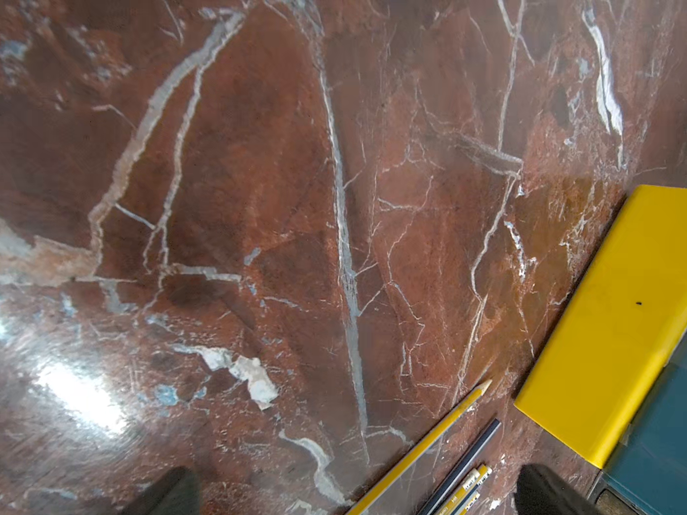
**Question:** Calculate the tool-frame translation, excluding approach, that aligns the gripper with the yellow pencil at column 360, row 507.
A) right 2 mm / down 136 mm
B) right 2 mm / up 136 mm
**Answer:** A

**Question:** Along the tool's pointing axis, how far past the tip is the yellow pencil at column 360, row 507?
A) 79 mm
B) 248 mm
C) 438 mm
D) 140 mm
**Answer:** A

